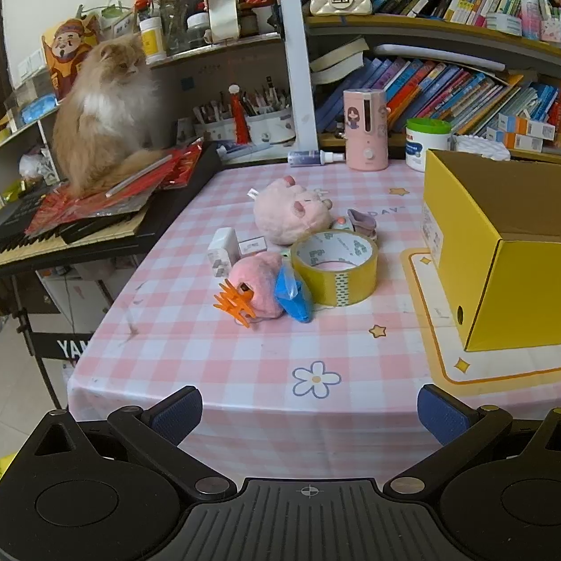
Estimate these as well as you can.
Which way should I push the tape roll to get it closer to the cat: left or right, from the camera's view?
Left.

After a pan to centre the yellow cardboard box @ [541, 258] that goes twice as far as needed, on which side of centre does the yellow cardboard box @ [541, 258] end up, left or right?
Left.

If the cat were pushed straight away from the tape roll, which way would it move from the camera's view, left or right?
Left.

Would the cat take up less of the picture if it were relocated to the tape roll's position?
No.

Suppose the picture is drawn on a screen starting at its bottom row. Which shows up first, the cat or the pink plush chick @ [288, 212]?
The pink plush chick.

